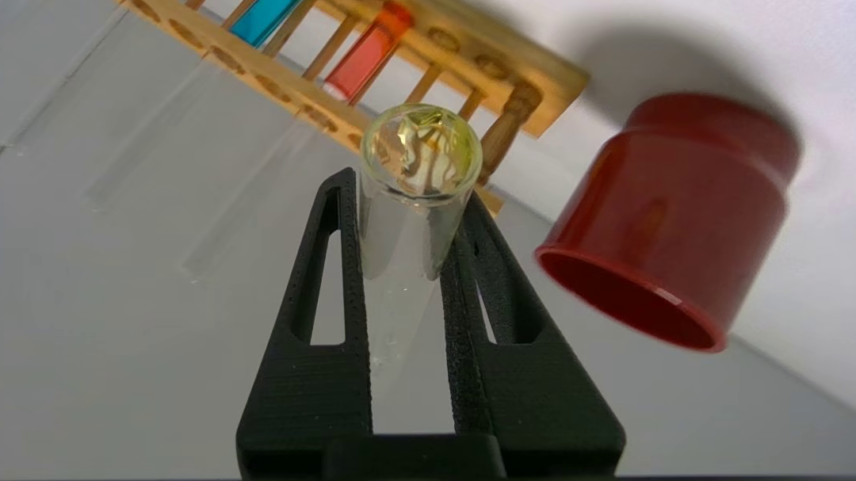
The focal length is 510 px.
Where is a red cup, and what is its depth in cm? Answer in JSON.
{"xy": [656, 245], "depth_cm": 19.1}
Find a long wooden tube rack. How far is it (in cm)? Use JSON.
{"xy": [512, 78], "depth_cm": 26.2}
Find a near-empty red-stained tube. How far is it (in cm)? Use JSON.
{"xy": [371, 51], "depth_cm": 26.3}
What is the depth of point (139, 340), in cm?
43.0
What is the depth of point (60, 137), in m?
0.46
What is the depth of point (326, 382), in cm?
7.6
